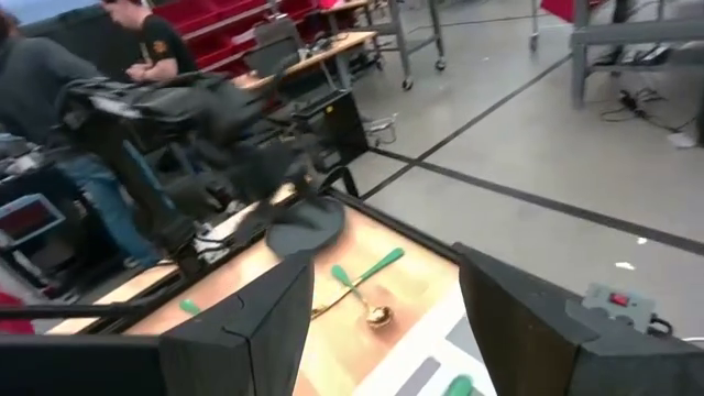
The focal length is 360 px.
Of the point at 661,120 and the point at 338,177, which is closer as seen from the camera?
the point at 338,177

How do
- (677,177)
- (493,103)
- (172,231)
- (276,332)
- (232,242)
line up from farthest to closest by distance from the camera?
(493,103) → (677,177) → (232,242) → (172,231) → (276,332)

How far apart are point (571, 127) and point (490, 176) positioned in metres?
0.745

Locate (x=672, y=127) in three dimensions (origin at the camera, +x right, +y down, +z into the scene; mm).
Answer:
(1893, -431, 2093)

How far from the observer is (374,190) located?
2494 millimetres

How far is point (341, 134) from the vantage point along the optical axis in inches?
110.27

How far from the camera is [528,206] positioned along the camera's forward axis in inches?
75.90

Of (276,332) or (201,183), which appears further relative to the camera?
(201,183)

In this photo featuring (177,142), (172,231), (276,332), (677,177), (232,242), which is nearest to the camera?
(276,332)

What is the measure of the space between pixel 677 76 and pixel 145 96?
339.4cm

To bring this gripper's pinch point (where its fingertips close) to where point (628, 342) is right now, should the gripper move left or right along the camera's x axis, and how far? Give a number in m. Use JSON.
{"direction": "right", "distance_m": 0.034}

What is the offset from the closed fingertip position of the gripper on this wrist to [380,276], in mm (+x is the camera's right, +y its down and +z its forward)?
(37, 122, 539)

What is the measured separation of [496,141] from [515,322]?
107.00 inches

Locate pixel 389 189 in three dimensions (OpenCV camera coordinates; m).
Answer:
(0.249, -0.068, 2.446)

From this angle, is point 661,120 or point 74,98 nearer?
point 74,98

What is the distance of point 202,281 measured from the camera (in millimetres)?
794

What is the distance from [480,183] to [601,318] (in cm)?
229.5

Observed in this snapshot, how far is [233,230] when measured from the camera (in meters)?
0.900

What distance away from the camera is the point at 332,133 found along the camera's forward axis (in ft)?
9.016

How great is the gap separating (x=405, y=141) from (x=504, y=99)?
95.9 cm

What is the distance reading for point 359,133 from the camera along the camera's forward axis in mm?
2899

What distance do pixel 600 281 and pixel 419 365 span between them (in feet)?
4.435

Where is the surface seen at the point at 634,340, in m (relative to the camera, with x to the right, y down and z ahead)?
(0.047, 0.023, 0.058)

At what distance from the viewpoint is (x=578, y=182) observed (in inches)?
77.42

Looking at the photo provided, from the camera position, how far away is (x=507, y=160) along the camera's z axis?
2341 millimetres

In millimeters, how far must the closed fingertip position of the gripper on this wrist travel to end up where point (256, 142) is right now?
382

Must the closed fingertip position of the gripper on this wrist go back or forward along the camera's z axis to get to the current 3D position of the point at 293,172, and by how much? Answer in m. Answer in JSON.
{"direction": "forward", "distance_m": 0.372}
